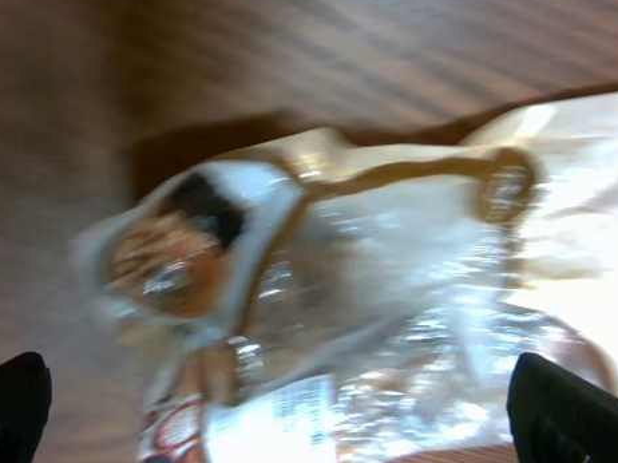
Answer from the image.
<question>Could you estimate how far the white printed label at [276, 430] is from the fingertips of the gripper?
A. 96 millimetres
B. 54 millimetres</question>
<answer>B. 54 millimetres</answer>
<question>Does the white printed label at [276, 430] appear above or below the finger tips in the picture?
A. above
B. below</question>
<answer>B. below</answer>
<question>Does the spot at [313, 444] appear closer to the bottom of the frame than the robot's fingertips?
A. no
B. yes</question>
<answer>B. yes</answer>
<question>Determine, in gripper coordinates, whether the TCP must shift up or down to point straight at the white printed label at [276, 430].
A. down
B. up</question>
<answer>A. down</answer>
